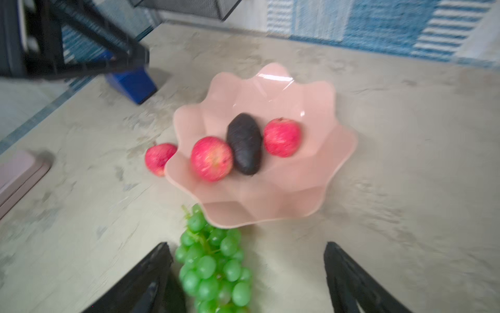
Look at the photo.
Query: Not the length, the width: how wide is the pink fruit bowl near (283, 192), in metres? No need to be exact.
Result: 0.24
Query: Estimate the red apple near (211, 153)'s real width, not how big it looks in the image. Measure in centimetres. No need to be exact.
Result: 6
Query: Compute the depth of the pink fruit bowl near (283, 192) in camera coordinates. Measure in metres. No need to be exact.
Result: 0.23
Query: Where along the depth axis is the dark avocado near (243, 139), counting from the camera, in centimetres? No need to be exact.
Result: 24
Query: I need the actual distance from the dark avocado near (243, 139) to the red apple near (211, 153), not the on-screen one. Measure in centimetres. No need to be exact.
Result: 5
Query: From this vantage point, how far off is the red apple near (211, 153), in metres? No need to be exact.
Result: 0.22
